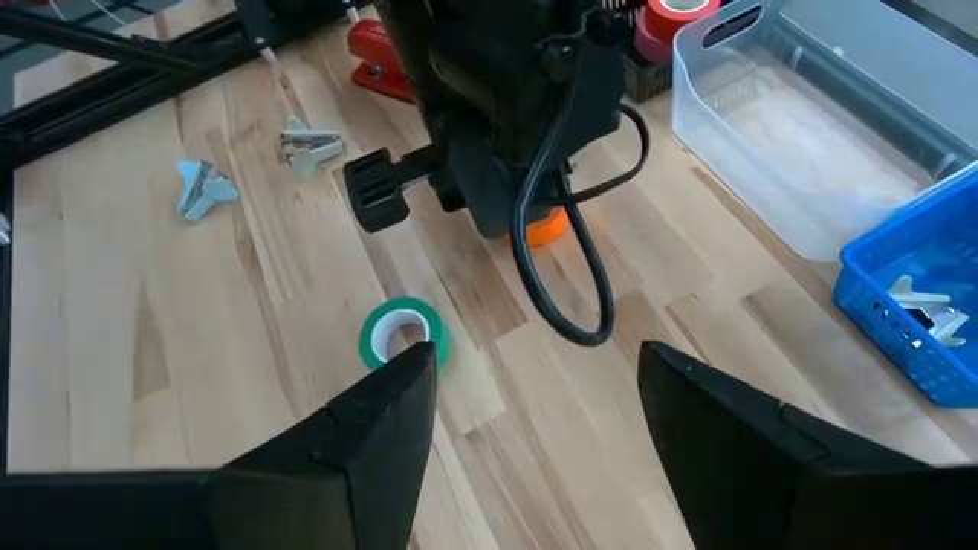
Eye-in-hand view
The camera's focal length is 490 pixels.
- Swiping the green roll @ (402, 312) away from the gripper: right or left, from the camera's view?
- Left
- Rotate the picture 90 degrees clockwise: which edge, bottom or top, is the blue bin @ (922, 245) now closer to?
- Bottom
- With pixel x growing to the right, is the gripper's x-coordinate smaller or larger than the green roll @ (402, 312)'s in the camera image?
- Larger
